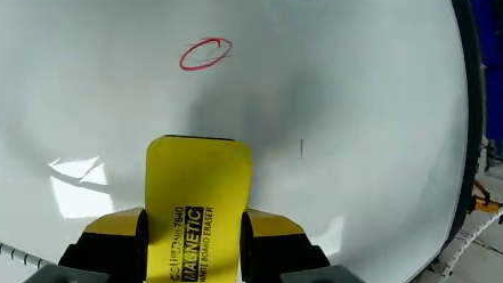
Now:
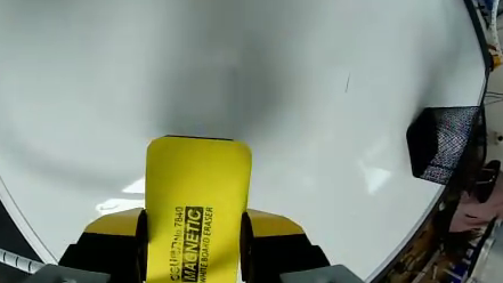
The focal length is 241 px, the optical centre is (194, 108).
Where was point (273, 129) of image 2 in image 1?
hidden
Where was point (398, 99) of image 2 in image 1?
hidden
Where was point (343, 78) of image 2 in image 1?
hidden
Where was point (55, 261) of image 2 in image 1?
out of view
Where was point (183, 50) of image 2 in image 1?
[30, 151]
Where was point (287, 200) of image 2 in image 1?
out of view
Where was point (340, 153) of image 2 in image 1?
out of view
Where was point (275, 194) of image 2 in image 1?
out of view
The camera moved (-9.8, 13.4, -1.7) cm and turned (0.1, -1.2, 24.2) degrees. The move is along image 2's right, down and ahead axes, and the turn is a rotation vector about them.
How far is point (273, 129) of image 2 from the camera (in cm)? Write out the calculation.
Match in image 1: hidden, so can't triangulate
Depth by eye ~ 19.0 cm
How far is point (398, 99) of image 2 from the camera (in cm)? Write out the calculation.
Match in image 1: hidden, so can't triangulate
Depth by eye ~ 20.2 cm
